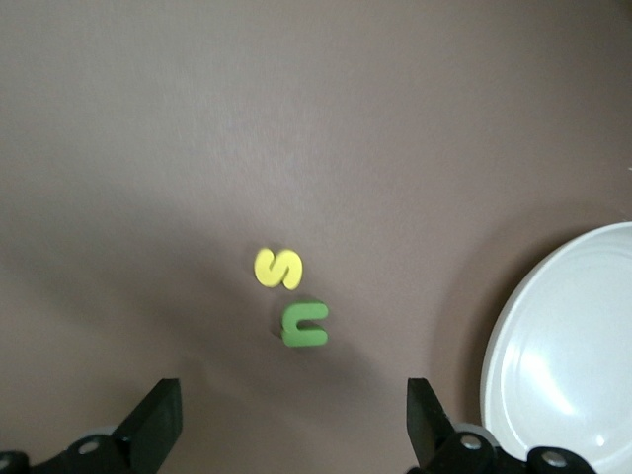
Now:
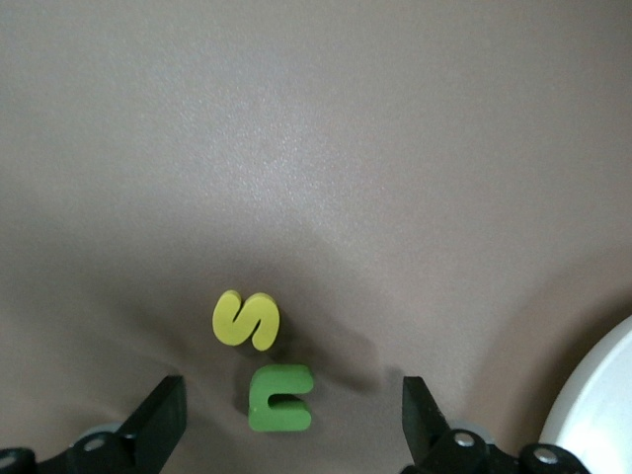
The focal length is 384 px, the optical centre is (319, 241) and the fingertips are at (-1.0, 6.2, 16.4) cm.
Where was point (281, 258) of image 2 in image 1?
[300, 223]
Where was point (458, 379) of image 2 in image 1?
[430, 307]
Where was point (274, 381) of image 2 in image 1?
[300, 311]
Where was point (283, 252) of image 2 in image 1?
[302, 219]
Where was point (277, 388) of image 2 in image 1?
[303, 315]
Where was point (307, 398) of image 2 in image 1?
[324, 321]
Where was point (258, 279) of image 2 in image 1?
[284, 240]
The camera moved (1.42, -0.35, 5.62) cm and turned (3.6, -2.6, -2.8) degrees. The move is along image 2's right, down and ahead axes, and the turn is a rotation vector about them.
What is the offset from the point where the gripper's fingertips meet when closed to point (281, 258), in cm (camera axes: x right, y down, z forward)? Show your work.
Match in image 1: (300, 223)
Lens distortion: small
Corrected for the turn = (300, 223) rotated by (-3.6, 2.6, 2.8) degrees = (318, 247)
Disparity in x = 318 − 281 = 37 px
Pixels from centre = 318 − 319 = -1 px
Depth = (focal length × move right − pixels from centre × move ahead) ÷ disparity = (384 × 1.42 − (-1) × 5.62) ÷ 37 = (545.28 − (-5.62)) ÷ 37 = 550.9 ÷ 37 = 14.9 cm
Right of the camera = (x − centre x) × depth ÷ focal length = (281 − 319) × 14.9 ÷ 384 = -1.5 cm
Down from the camera = (y − centre y) × depth ÷ focal length = (258 − 241) × 14.9 ÷ 384 = 0.7 cm
From the fingertips = (right, down, depth) − fingertips = (-1.5, 0.7, 14.9) − (-1.0, 6.2, 16.4) = (-0.5, -5.5, -1.5) cm
Would closing now pinch that exact spot? no
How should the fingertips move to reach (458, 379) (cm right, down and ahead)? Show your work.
Match in image 1: (430, 307)
Lens distortion: small
Corrected for the turn = (430, 307) rotated by (-3.6, 2.6, 2.8) degrees = (447, 339)
Disparity in y = 339 − 379 = -40 px
Pixels from centre = 339 − 241 = 98 px
Depth = (focal length × move down − pixels from centre × move ahead) ÷ disparity = (384 × (-0.35) − 98 × 5.62) ÷ (-40) = (-134.4 − 550.76) ÷ (-40) = -685.16 ÷ (-40) = 17.1 cm
Right of the camera = (x − centre x) × depth ÷ focal length = (458 − 319) × 17.1 ÷ 384 = 6.2 cm
Down from the camera = (y − centre y) × depth ÷ focal length = (379 − 241) × 17.1 ÷ 384 = 6.1 cm
From the fingertips = (right, down, depth) − fingertips = (6.2, 6.1, 17.1) − (-1.0, 6.2, 16.4) = (7.2, -0.1, 0.7) cm
Would closing now pinch that exact spot? no
